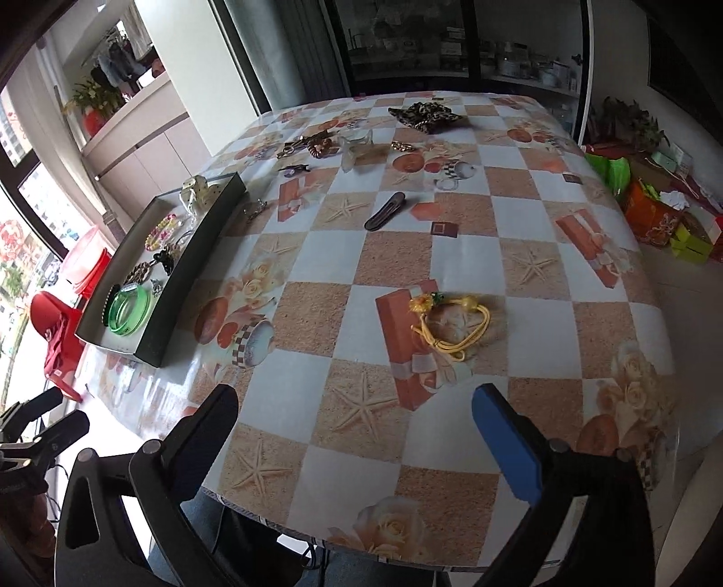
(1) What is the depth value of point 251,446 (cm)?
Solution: Maybe 17.7 centimeters.
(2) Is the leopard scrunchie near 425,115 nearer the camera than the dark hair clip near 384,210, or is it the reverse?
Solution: The dark hair clip is in front.
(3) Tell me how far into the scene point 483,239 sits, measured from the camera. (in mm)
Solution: Somewhere near 229 millimeters.
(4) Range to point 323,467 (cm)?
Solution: 16.1 centimeters from the camera.
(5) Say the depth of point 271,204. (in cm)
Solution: That's 33.2 centimeters.
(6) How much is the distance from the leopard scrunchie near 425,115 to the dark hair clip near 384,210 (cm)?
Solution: Straight line: 22.9 centimeters.
